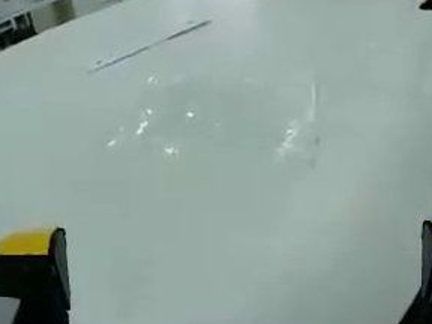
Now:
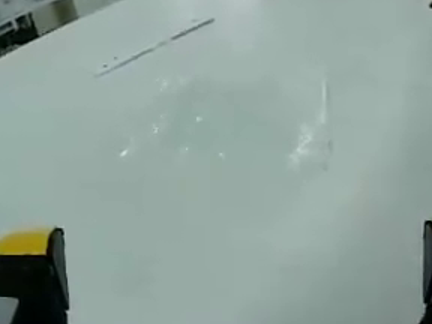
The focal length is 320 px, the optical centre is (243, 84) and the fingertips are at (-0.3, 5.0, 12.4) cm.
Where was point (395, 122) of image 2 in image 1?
[384, 122]
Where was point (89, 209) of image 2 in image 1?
[82, 207]
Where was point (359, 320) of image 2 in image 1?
[344, 317]
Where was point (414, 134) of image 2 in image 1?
[403, 133]
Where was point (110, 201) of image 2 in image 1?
[101, 197]
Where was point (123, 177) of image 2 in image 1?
[115, 173]
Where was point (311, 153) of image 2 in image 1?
[297, 148]
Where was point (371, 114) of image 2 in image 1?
[360, 114]
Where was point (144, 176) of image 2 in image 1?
[135, 171]
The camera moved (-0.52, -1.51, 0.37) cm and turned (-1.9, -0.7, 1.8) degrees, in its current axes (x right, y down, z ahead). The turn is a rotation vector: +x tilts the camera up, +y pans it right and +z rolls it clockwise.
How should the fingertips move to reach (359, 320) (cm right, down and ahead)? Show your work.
Match in image 1: (344, 317)
Lens distortion: too large to triangulate
Depth by eye ≈ 15.3 cm
Right of the camera ≈ 7.4 cm
Down from the camera ≈ 15.1 cm
Offset = (right, down, depth) − fingertips = (7.4, 15.1, 15.3) − (-0.3, 5.0, 12.4) = (7.7, 10.1, 2.9) cm
Is that point where the fingertips would close? no
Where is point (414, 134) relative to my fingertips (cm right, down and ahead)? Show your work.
Match in image 1: (403, 133)
Lens distortion: large, but it has little effect on this depth
With the camera's turn undone = (403, 133) rotated by (1.9, 0.7, -1.8) degrees = (409, 117)
Disparity in y = 117 − 134 = -17 px
Pixels from centre = 117 − 84 = 33 px
Depth = (focal length × move down − pixels from centre × move ahead) / disparity = (320 × (-1.51) − 33 × 0.37) / (-17) = (-483.2 − 12.21) / (-17) = -495.41 / (-17) = 29.1 cm
Right of the camera ≈ 17.5 cm
Down from the camera ≈ 5.1 cm
Offset = (right, down, depth) − fingertips = (17.5, 5.1, 29.1) − (-0.3, 5.0, 12.4) = (17.8, 0.1, 16.7) cm
Is that point where the fingertips would close? no
